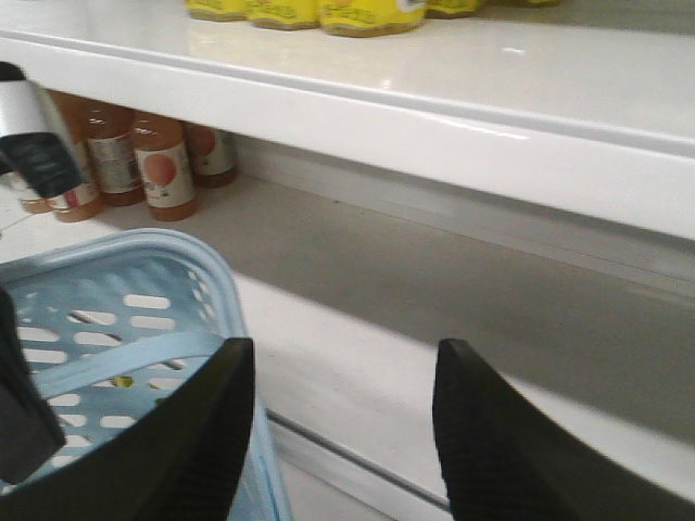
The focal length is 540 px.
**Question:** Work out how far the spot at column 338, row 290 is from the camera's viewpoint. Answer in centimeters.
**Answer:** roughly 61.2 centimeters

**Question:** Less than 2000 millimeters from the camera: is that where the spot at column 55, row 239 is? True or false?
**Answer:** true

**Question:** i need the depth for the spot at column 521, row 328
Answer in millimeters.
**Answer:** roughly 550 millimeters

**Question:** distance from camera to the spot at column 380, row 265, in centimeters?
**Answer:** roughly 65.0 centimeters

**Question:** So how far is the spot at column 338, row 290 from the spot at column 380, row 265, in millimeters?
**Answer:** roughly 69 millimeters

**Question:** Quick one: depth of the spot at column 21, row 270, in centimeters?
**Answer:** roughly 28.7 centimeters

